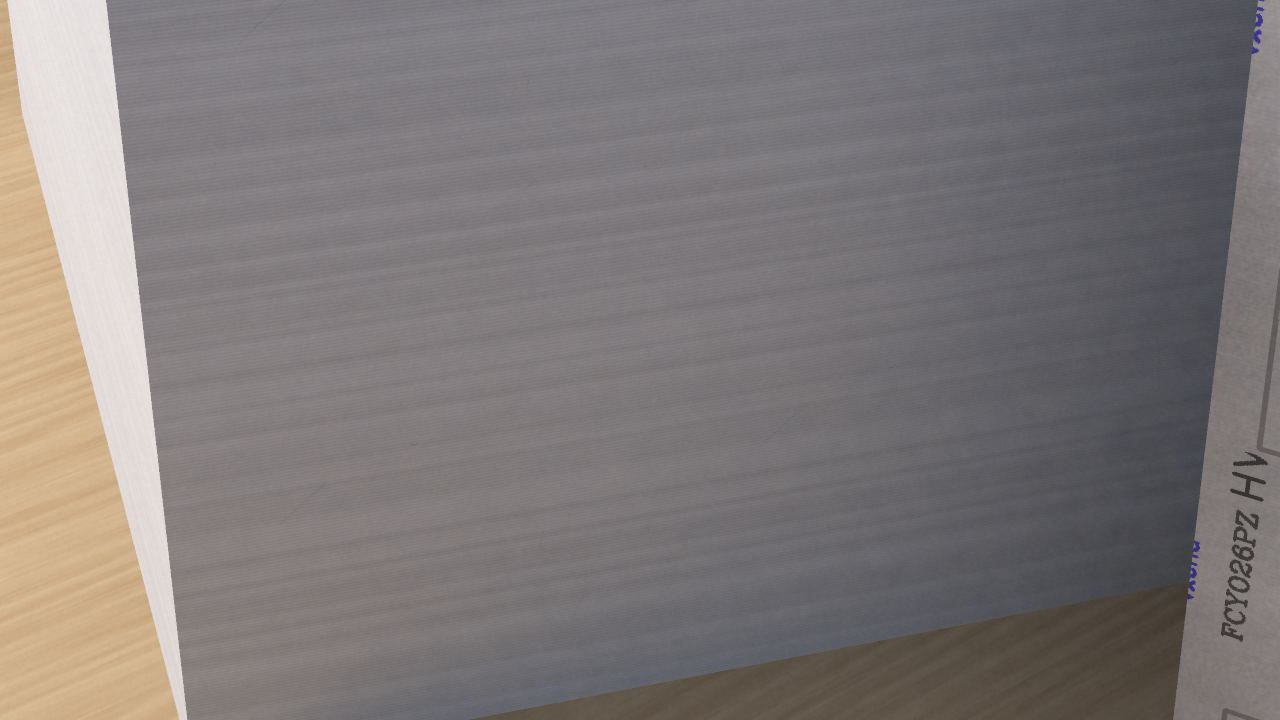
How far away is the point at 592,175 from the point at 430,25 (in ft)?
0.13

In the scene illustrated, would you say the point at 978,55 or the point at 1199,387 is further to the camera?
the point at 1199,387

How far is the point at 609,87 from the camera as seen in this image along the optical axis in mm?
409

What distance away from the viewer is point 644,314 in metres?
0.43

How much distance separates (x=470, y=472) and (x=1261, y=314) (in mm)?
134

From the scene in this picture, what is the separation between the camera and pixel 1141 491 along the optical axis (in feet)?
1.58

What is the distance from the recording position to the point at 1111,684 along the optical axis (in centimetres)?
46.7

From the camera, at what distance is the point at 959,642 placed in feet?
1.57

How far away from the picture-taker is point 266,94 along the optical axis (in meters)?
0.39

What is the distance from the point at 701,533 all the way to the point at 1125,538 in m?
0.09

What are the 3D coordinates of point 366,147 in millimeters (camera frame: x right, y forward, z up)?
(-43, 401, 33)

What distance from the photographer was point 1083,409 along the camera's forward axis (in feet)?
1.54

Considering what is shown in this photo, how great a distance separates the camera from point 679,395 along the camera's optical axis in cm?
44.0

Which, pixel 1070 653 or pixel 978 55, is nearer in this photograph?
pixel 978 55

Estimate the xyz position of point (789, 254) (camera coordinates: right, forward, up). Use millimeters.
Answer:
(25, 434, 18)

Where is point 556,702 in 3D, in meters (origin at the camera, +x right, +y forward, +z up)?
(-0.015, 0.463, -0.062)

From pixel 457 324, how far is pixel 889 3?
0.09 metres

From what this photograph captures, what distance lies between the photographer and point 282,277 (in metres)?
0.41

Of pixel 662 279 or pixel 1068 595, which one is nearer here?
pixel 662 279

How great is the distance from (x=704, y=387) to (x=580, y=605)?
4.6 cm

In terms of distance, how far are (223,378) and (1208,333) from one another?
0.591 feet
